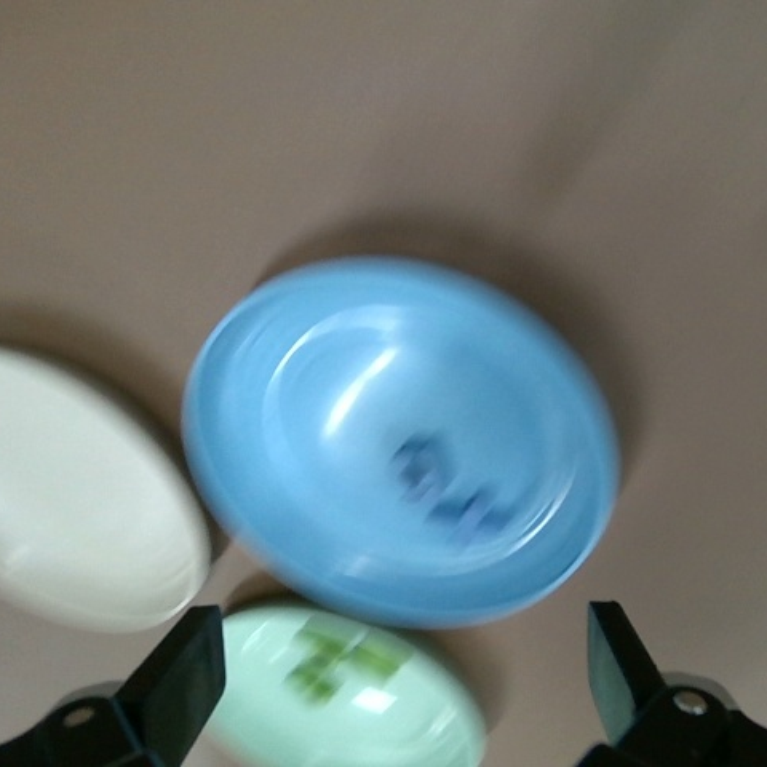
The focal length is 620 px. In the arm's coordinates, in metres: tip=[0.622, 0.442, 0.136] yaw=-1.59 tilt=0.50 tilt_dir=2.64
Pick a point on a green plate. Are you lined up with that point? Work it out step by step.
Green plate: pixel (326, 691)
Spot straight below the gripper: (494, 366)
Gap right in the picture ~ -0.106 m
Gap up in the picture ~ -0.261 m
Picture right, in the arm's axes = (cos(yaw), sin(yaw)) = (cos(-1.59), sin(-1.59)) = (-0.019, -1.000)
Picture up, in the arm's axes = (-sin(yaw), cos(yaw)) = (1.000, -0.019)
Move = gap right * picture right + gap up * picture up = -0.106 * (-0.019, -1.000) + (-0.261) * (1.000, -0.019) = (-0.259, 0.111) m
Target = tip + move = (0.622, 0.442) + (-0.259, 0.111) = (0.363, 0.553) m
Length of the move = sqrt((-0.259)**2 + 0.111**2) = 0.282 m
Lined up (within 0.02 m)? 0.282 >= 0.02, so no
